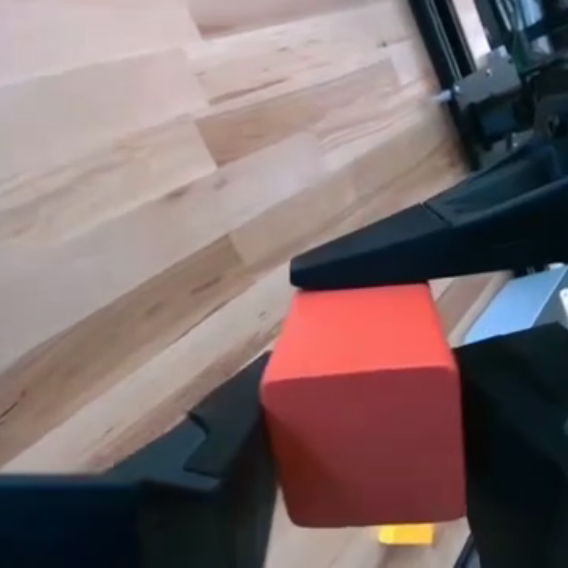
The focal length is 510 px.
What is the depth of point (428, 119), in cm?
60.6
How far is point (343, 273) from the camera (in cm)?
11.1
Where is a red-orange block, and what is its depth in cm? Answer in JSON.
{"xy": [358, 388], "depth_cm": 7.5}
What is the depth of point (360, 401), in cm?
7.5
